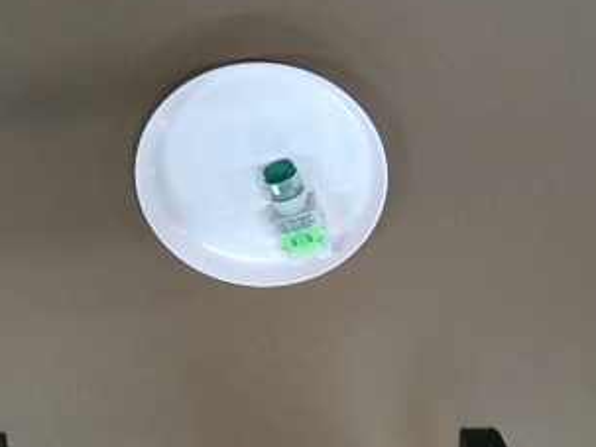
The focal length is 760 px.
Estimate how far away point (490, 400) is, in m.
0.67
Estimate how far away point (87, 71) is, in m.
0.54
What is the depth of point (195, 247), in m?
0.59
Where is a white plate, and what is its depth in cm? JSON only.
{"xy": [244, 115], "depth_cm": 54.7}
